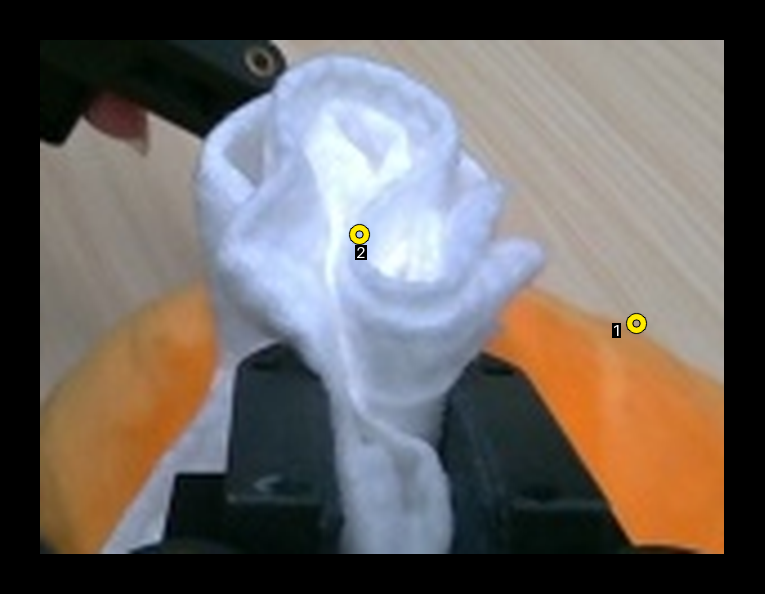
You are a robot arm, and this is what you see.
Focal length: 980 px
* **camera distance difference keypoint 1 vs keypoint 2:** 189 mm
